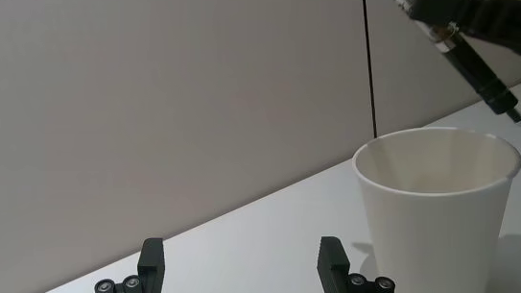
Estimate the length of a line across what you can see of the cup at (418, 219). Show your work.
Actual size ≈ 7.5 cm
Endpoints: (364, 204), (496, 242)
Size in the image = √((496 − 364)² + (242 − 204)²) = 137 px
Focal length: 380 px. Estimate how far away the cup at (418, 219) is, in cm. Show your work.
Depth = focal length × actual size / size in the image = 380 × 7.5 / 137 = 20.8 cm
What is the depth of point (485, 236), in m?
0.21
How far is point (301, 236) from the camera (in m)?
0.37
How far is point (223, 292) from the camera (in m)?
0.33
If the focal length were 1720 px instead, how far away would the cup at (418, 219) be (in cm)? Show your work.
Depth = focal length × actual size / size in the image = 1720 × 7.5 / 137 = 94.2 cm
